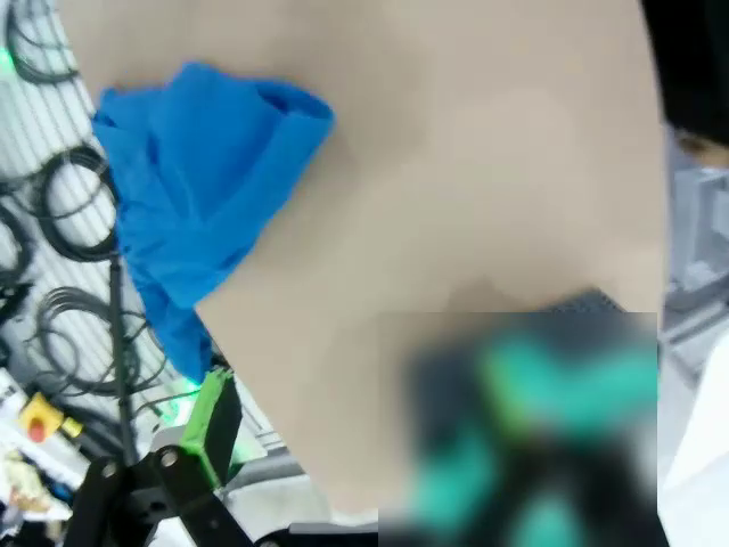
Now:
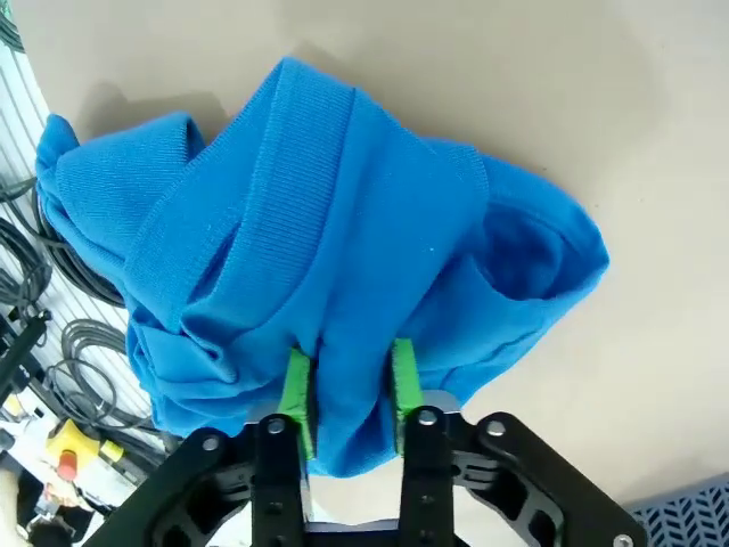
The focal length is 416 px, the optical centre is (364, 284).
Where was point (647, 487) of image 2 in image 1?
[459, 316]
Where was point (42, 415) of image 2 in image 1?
[14, 392]
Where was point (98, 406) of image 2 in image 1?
[62, 378]
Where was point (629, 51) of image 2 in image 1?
[319, 46]
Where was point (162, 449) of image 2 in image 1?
[115, 415]
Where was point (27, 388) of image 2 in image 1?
[3, 368]
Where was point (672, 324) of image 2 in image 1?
[388, 163]
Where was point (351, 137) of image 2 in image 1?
[216, 89]
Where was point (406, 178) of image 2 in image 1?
[234, 101]
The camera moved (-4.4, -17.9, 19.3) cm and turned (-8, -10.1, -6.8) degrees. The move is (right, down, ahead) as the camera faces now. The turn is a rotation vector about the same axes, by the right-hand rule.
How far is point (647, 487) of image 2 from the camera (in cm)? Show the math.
Match in image 1: (459, 316)
Lens distortion: too large to triangulate
Depth by eye ≈ 25.7 cm
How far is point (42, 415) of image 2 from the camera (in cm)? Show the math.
Match in image 1: (14, 392)
Lens distortion: too large to triangulate
Depth by eye ≈ 53.6 cm
